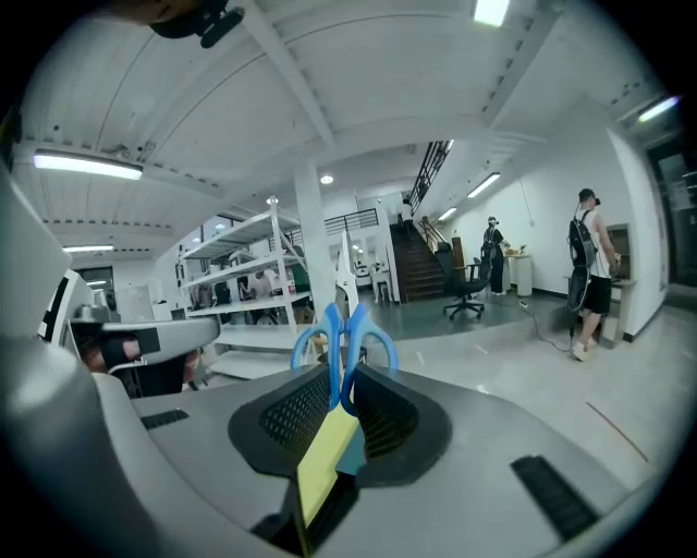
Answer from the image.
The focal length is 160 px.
### Say whether the point at [270, 149] is located less than 3 m from the camera that shot this.
yes

### How much greater is the camera distance to the point at [459, 262] than to the point at [301, 178]? Reply in plain English.
Around 1.12 m deeper.

### The point at [207, 237] — depth? Reply in plain English.
4.68 m.

### I need the actual distance from the point at [459, 262] to the point at [270, 149], not the on-screen one. Reply in plain English.
About 3.53 m, straight-line.

### What distance is the point at [209, 244] from the camera at? Reply in plain English.
Maybe 1.55 m.

